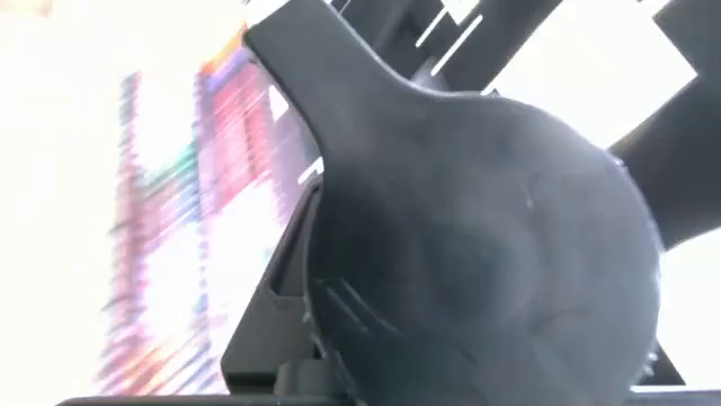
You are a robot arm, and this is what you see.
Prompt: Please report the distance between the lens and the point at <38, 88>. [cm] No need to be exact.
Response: 68 cm from the camera.

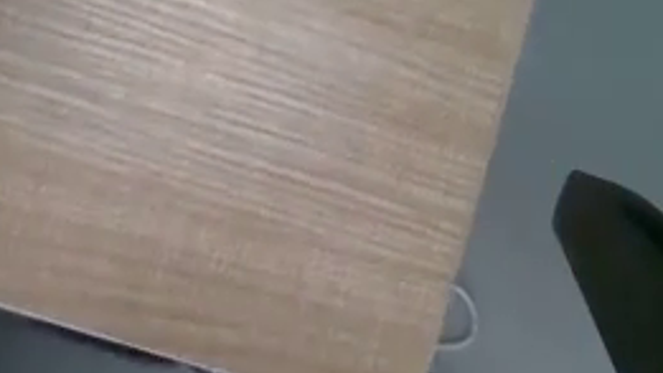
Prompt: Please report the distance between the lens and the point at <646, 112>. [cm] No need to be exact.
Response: 121 cm from the camera.

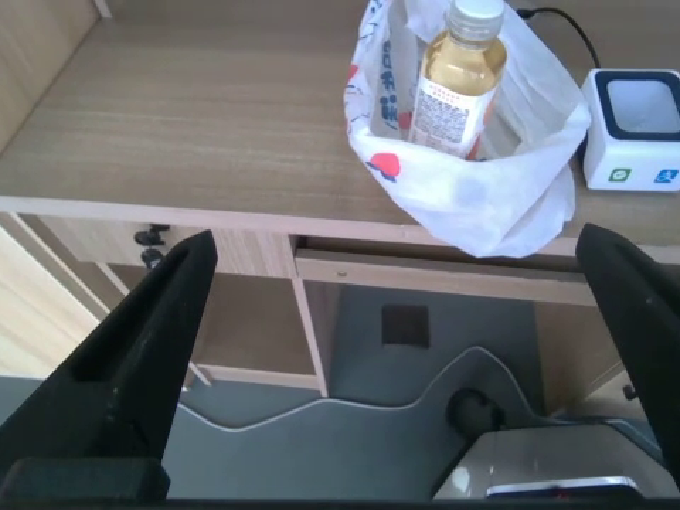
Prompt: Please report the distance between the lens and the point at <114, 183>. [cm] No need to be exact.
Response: 50 cm from the camera.

